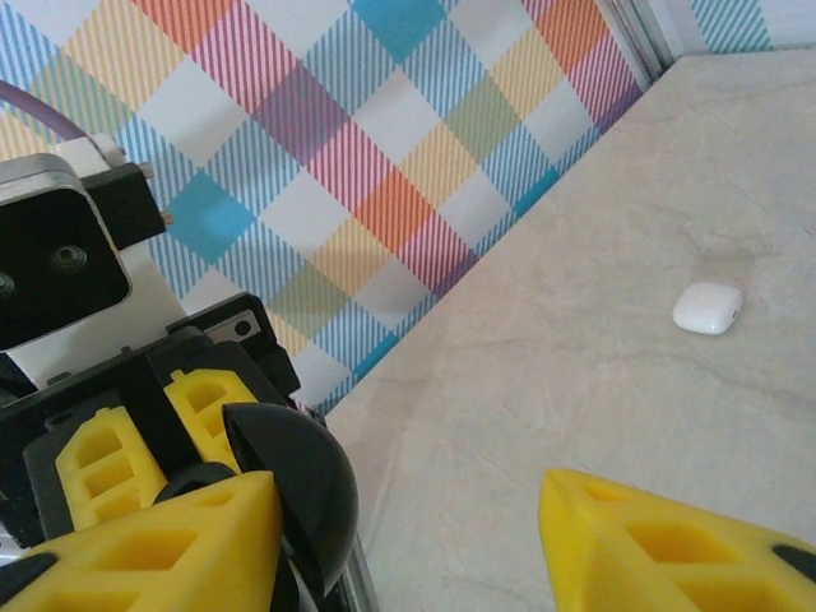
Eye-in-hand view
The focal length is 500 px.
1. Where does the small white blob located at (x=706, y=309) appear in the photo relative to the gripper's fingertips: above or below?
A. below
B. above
B
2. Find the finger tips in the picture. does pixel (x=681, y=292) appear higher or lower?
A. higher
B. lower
A
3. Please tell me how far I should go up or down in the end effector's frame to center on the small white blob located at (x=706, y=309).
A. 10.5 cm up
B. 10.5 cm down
B
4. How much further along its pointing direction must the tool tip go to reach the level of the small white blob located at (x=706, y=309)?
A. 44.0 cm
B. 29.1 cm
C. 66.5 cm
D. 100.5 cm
B
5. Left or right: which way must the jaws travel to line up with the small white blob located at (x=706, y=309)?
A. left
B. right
B
